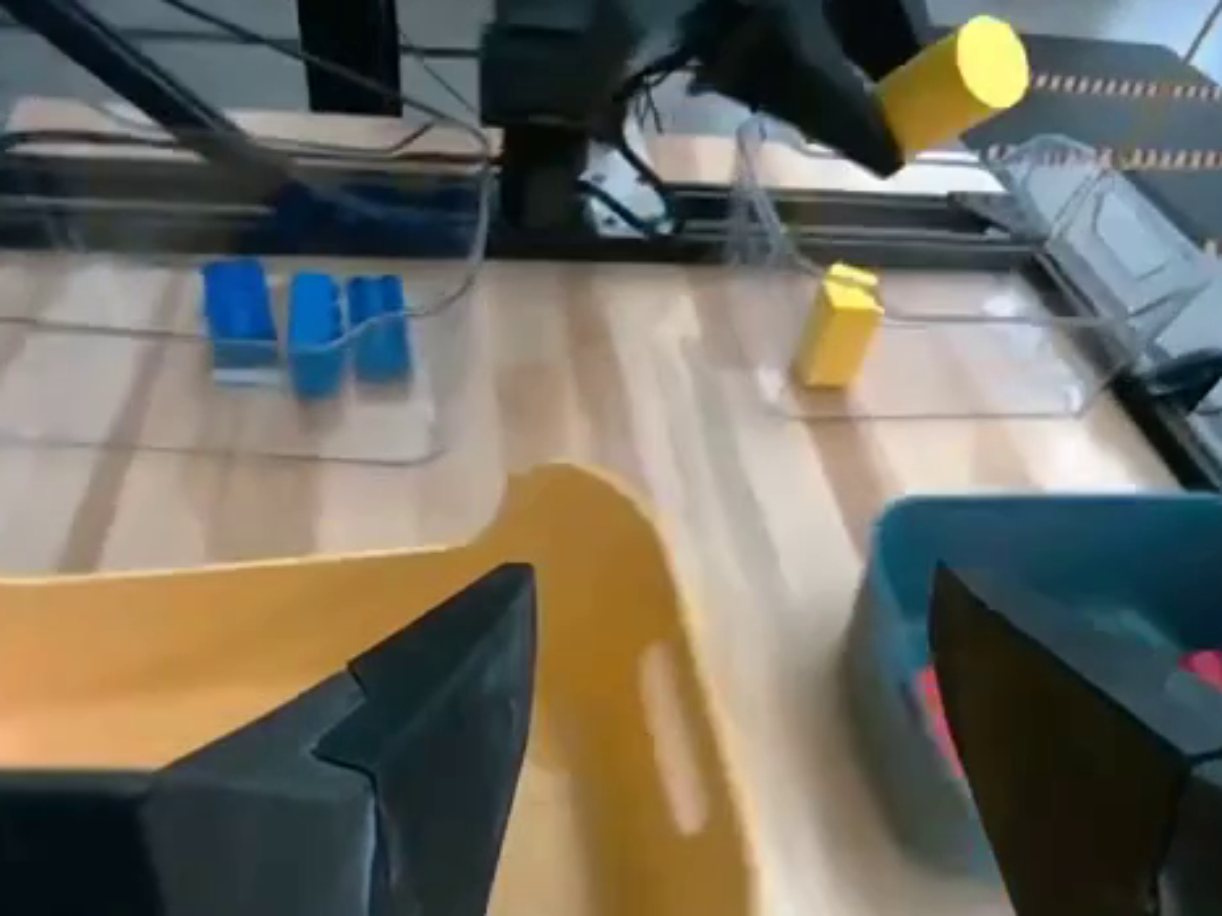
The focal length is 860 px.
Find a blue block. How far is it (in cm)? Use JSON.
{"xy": [380, 349], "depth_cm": 45.8}
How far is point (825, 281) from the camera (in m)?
0.487
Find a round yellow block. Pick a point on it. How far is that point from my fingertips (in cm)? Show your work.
Where the fingertips would meet: pixel (727, 606), depth ≈ 10.9 cm
Round yellow block: pixel (961, 82), depth ≈ 26.2 cm
Ahead = object depth - fingertip depth = 26.2 - 10.9 = 15.3 cm
Right of the fingertips ≈ 8.8 cm
Down from the fingertips ≈ -13.6 cm
Total distance = √(ahead² + right² + down²) = √(15.3² + 8.8² + (-13.6)²) = 22.3 cm
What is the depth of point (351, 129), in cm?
60.4
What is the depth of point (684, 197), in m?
0.603
